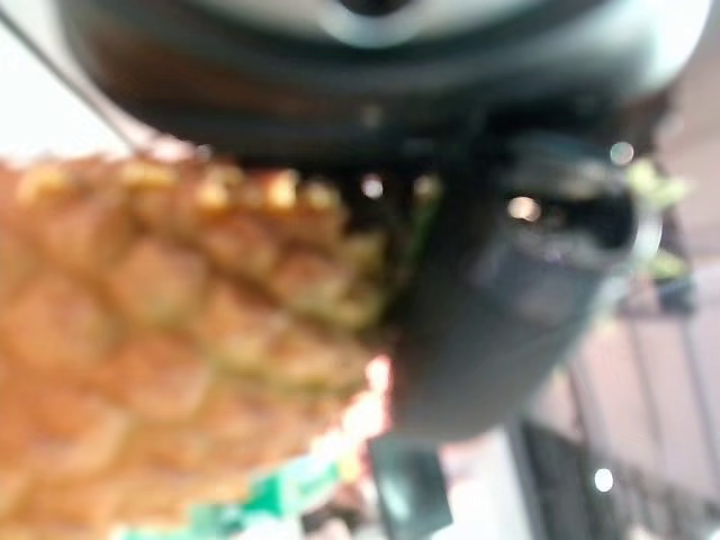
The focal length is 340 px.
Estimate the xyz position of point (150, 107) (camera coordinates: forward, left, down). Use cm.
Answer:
(6.2, 4.1, -3.2)

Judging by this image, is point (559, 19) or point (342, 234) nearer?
point (559, 19)

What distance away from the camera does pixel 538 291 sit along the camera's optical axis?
0.166 feet

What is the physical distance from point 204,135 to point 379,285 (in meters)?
0.045

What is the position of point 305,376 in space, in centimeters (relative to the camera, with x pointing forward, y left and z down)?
(6.7, 1.4, 1.8)

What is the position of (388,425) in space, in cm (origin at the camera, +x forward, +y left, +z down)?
(7.9, -0.3, 3.3)

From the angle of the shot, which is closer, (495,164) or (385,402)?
(495,164)

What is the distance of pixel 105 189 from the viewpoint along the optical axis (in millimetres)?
64

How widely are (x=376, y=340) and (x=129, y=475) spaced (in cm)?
5.2

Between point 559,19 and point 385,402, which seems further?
point 385,402

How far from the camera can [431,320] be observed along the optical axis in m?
0.063

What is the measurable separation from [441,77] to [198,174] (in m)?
0.050

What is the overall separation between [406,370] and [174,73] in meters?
0.064

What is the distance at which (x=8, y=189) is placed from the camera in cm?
6.8

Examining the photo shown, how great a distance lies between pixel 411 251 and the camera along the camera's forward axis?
7.0 cm

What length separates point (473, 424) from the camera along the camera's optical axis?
0.074 m

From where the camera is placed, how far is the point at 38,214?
0.198ft

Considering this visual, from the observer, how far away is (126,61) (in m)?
0.054

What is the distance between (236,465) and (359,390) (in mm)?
29

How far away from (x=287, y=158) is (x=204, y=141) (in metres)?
0.016

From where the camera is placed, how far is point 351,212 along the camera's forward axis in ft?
0.237
